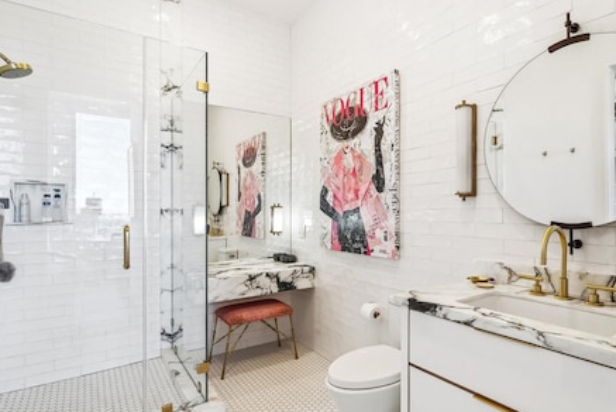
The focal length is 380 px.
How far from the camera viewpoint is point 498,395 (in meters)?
1.13

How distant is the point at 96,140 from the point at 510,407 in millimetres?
2952

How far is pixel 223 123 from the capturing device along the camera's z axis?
336 cm

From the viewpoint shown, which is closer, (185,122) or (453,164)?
(453,164)

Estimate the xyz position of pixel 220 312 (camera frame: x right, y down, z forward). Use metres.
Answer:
(-0.66, 0.83, 2.97)

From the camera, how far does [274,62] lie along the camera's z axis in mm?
3616

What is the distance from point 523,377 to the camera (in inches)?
41.9

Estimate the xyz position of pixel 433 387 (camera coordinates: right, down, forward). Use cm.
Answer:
(48, 68, 136)

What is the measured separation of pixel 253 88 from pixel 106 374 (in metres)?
2.53

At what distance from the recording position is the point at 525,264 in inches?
64.9

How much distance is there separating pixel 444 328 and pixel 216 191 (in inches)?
92.9

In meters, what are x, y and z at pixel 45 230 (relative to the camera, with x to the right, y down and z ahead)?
(-1.73, 0.17, 2.70)

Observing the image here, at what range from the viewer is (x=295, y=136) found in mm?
3594

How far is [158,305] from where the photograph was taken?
2992mm

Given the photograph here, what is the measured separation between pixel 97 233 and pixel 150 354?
0.97 m

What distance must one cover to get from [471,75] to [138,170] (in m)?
2.38

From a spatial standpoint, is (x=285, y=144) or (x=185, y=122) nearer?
(x=185, y=122)

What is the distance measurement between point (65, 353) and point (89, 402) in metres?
0.54

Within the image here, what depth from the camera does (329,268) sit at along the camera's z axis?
10.1 feet

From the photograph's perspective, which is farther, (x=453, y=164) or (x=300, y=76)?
(x=300, y=76)

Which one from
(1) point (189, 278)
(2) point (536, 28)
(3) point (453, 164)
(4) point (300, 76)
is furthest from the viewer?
(4) point (300, 76)

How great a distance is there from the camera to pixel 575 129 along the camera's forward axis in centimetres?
148

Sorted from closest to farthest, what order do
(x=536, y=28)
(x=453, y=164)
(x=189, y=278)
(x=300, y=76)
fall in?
(x=536, y=28) → (x=453, y=164) → (x=189, y=278) → (x=300, y=76)
